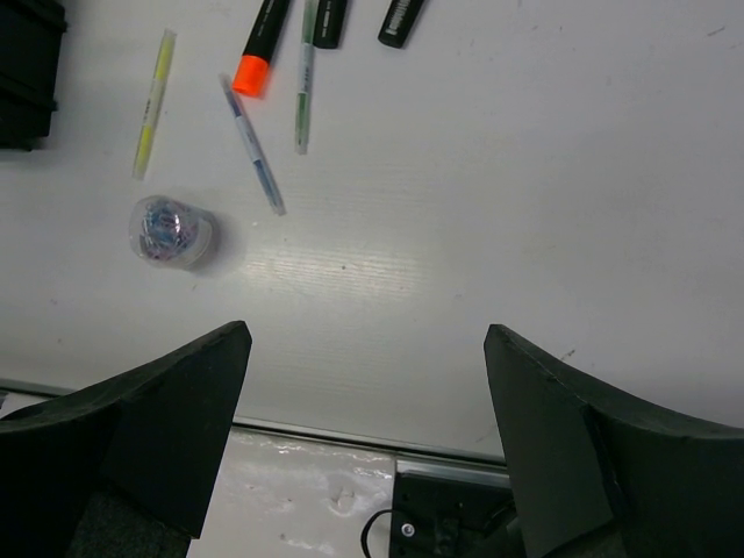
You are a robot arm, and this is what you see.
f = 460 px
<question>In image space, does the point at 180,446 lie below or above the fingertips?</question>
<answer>below</answer>
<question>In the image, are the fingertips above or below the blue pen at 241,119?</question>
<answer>below</answer>
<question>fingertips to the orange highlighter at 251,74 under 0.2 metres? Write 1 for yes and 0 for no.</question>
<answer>0</answer>
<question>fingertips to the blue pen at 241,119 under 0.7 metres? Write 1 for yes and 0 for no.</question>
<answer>1</answer>
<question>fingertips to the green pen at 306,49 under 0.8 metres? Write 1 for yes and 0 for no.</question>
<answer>1</answer>
